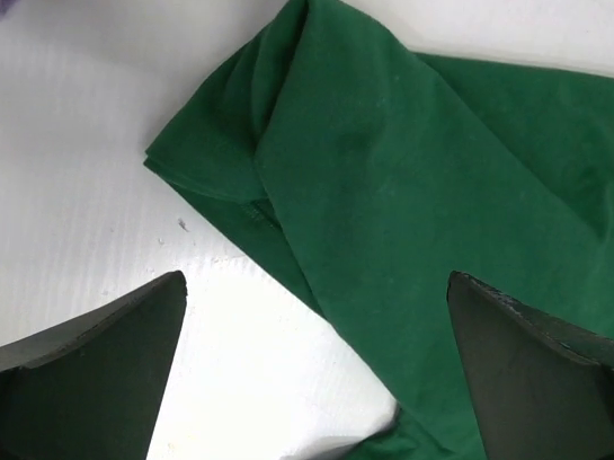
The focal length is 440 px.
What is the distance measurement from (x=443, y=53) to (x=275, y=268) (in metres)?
0.142

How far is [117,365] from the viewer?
0.101 meters

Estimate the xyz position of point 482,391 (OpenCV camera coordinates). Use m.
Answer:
(0.047, 0.044, 0.117)

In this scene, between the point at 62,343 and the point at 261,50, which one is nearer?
the point at 62,343

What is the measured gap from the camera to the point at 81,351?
0.086 metres

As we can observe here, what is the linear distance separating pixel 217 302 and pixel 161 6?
0.142 m

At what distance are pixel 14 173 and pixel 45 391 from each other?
5.96 inches

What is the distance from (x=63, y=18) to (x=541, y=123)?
24.2 centimetres

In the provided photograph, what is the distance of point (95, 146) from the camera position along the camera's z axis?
0.645ft

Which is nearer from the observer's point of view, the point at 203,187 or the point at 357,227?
the point at 203,187

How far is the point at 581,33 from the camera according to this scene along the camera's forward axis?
24.2 cm

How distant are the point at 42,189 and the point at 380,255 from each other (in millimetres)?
166

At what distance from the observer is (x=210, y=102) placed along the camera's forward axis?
19.6cm

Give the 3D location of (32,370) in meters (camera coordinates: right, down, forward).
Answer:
(-0.045, 0.023, 0.073)

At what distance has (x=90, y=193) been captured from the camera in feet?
0.664

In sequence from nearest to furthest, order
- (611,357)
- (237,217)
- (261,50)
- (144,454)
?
(611,357) → (144,454) → (261,50) → (237,217)

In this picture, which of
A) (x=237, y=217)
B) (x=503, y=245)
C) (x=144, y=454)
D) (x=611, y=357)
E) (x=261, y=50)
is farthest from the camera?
(x=503, y=245)

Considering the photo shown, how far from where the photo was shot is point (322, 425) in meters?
0.279

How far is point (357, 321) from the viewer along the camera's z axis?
0.829 feet

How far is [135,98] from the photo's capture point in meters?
0.195

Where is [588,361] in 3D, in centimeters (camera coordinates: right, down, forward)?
(4.8, 2.2, 7.3)
